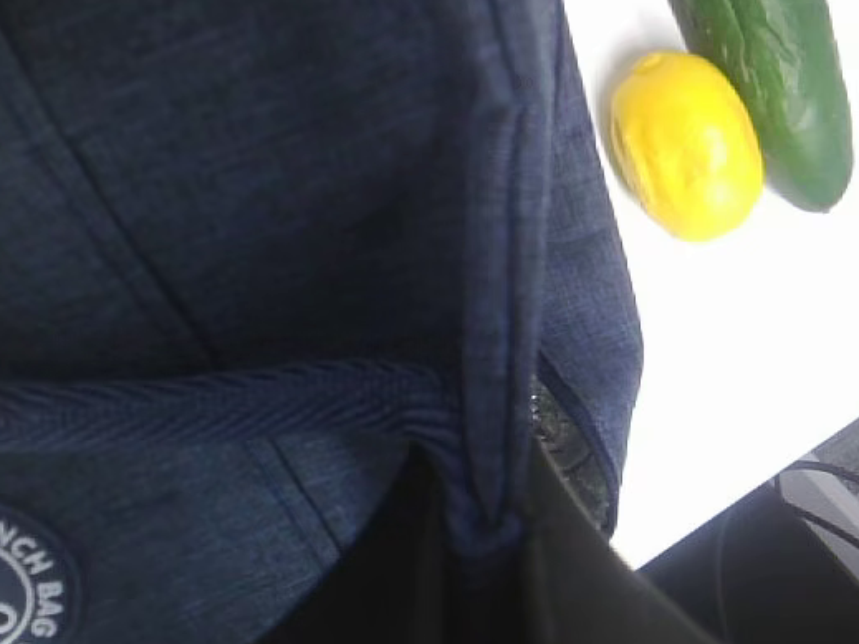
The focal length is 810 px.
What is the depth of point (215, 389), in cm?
16.0
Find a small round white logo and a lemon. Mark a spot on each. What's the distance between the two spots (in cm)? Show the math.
Small round white logo: pixel (4, 576), depth: about 16.6 cm
Lemon: pixel (684, 134), depth: about 29.0 cm
Gap across the image: about 20.5 cm
Depth gap = 29.0 - 16.6 = 12.4 cm
Straight-line distance = sqrt(gap across the image^2 + depth gap^2) = sqrt(20.5^2 + 12.4^2) = 24.0 cm
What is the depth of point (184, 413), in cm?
15.8
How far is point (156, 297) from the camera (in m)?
0.16
